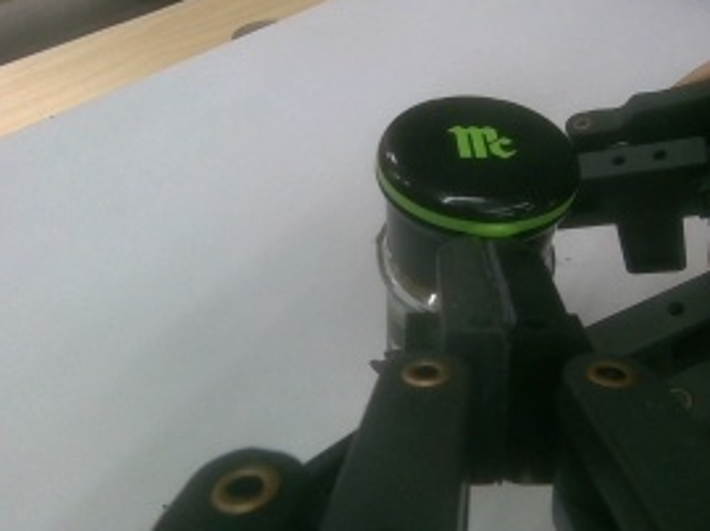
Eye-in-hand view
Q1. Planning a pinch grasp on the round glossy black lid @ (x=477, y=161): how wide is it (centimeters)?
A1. 3.3

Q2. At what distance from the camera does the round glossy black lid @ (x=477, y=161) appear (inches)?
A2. 3.7

